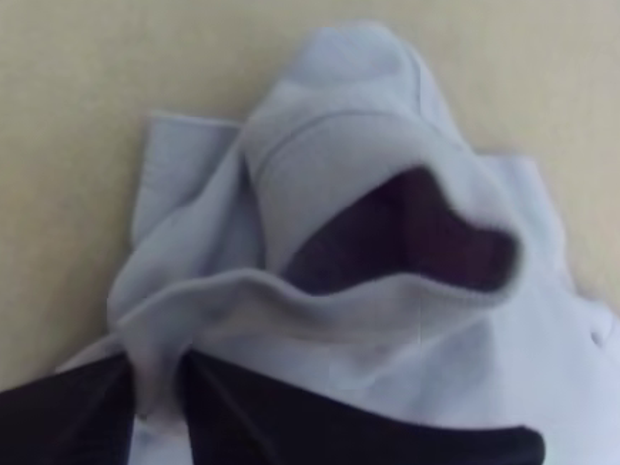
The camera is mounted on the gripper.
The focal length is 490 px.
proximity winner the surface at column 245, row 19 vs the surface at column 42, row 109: The surface at column 42, row 109
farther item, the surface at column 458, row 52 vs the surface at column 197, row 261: The surface at column 458, row 52
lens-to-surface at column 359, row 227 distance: 13.9 cm
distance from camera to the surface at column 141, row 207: 12.4 cm
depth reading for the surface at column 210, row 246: 12.3 cm
